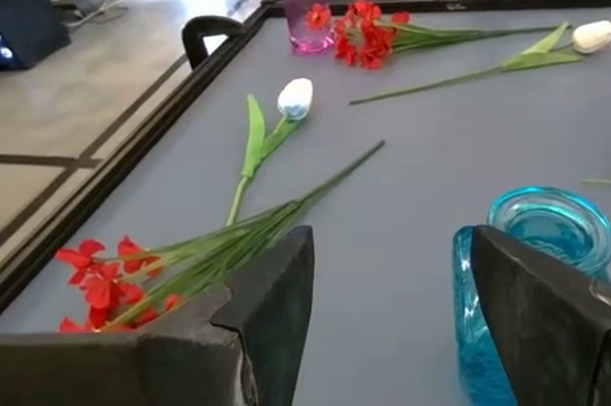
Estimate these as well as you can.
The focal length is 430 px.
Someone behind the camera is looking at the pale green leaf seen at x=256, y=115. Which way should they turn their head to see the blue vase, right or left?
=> Right.
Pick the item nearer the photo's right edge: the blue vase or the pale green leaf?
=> The blue vase.
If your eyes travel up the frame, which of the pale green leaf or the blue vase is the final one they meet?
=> The pale green leaf.
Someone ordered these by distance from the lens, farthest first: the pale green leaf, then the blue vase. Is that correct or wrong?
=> Correct.
